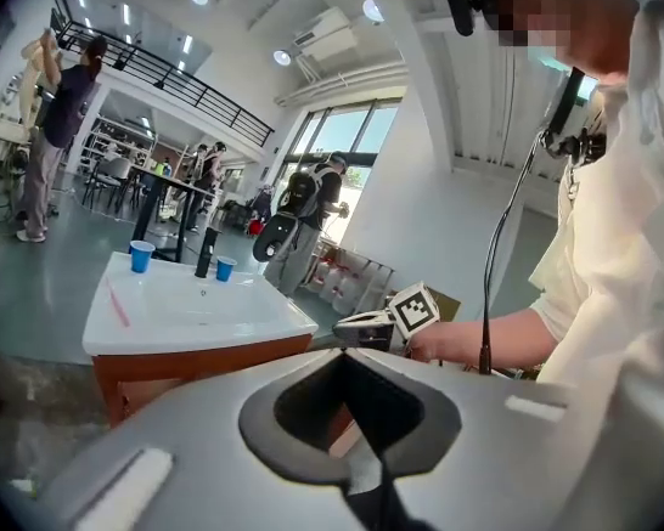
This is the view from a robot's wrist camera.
Q: Estimate how far from the lens the point at (490, 182) is. Measure in feet. Number only.
A: 6
Q: Along the viewing direction, how far away is the point at (234, 102) (feet)? Number only.
A: 13
Q: How far into the scene is the point at (296, 346), counting from the camera (feet)? Number only.
A: 2
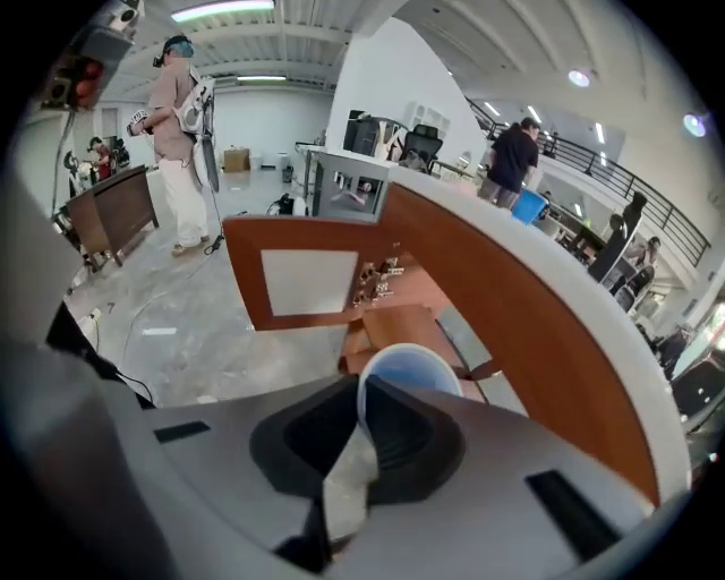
Q: Estimate how far from the lens the point at (212, 236) is. Measure in feet. Number only.
A: 4
Q: Along the viewing direction, how far away is the point at (312, 278) (feet)? Number only.
A: 1
